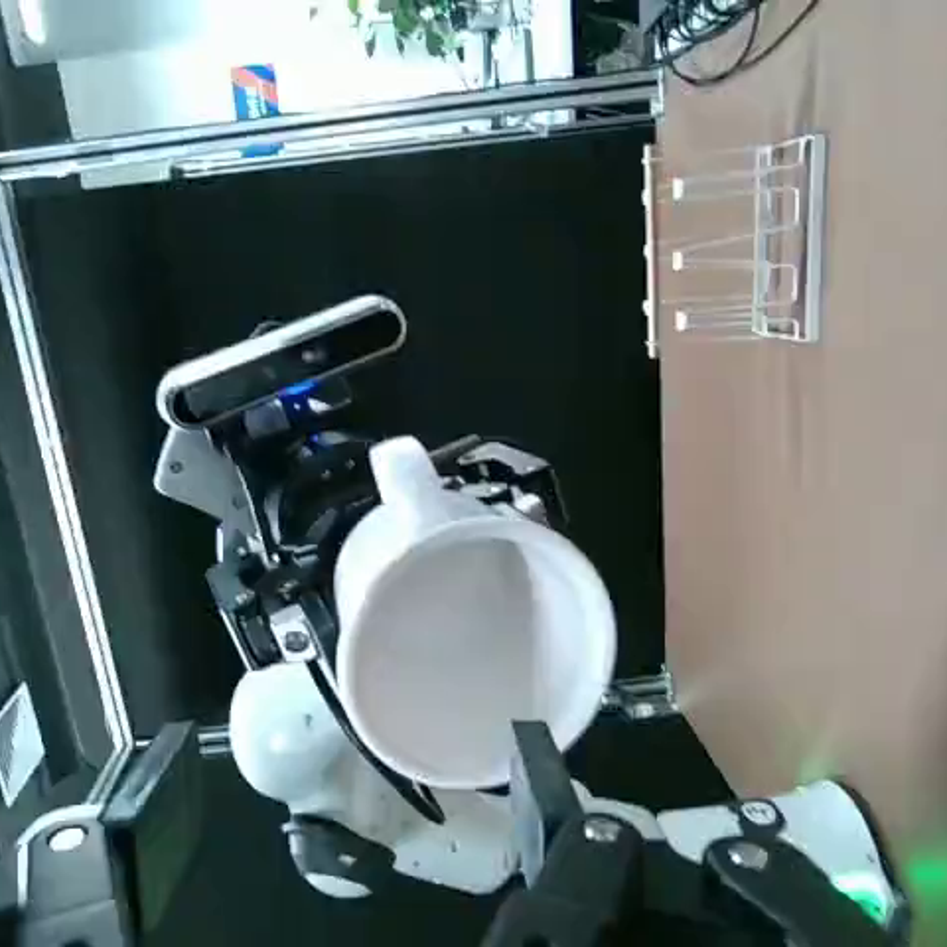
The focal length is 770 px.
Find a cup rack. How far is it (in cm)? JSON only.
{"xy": [734, 237], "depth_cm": 105.1}
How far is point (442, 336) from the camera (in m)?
1.384
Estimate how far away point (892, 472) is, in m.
0.779
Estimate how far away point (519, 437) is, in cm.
143.7
